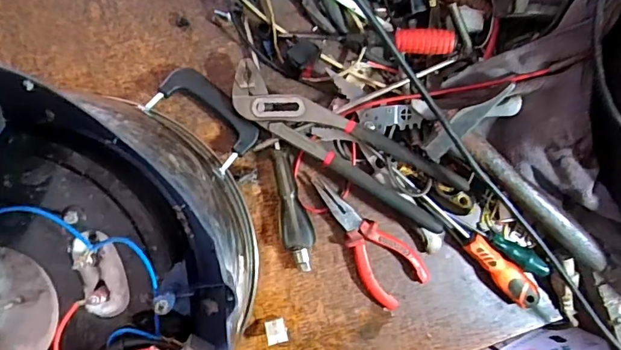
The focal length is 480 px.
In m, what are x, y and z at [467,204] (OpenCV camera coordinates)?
(0.153, 0.028, 0.468)

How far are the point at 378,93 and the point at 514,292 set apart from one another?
238 mm

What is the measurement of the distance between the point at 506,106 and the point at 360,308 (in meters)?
0.241

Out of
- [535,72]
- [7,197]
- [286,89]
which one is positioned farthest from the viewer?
[286,89]

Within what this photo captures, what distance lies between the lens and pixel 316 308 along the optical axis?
478mm

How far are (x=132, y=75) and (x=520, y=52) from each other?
0.363 meters

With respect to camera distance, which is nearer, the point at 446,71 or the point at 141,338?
the point at 141,338

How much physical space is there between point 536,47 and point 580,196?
14.2 cm

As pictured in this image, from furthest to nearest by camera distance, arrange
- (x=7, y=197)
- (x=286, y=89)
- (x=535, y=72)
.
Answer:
(x=286, y=89) > (x=535, y=72) > (x=7, y=197)

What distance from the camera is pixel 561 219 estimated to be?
1.491 ft

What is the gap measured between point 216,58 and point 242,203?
14.6 centimetres

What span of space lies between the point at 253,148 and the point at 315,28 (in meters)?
0.138

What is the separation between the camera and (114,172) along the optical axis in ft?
0.990

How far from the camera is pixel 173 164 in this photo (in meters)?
0.350

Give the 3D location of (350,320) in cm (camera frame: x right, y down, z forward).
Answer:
(4.0, 14.6, 48.2)

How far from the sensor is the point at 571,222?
45.7 centimetres

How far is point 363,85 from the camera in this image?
489 mm

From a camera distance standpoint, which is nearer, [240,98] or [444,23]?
[240,98]

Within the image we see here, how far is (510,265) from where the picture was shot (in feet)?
1.555

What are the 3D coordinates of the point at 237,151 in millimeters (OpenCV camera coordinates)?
(-69, -22, 456)

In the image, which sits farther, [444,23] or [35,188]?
[444,23]

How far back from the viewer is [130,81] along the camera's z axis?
46.4 cm

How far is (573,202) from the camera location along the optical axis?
0.470 m
